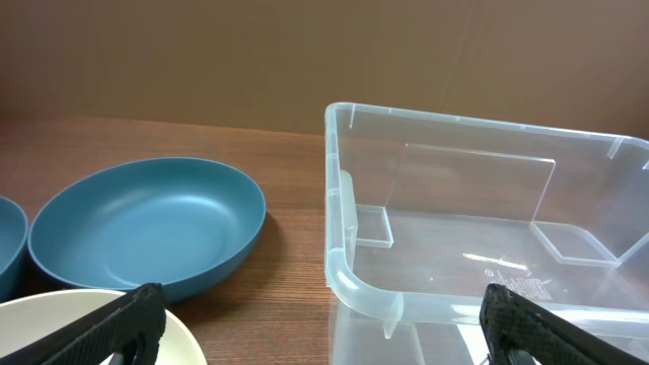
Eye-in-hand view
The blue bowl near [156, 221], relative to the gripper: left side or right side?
Left
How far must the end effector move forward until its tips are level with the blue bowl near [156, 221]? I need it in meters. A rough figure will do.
0.24 meters
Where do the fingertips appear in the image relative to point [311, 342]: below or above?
Above
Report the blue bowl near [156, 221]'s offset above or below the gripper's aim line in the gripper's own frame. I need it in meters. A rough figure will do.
0.13 meters down
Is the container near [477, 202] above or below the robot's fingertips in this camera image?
Above
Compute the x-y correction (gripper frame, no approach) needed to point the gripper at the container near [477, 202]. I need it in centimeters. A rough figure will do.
20 centimeters right / 14 centimeters down
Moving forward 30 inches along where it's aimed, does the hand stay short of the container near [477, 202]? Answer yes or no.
No
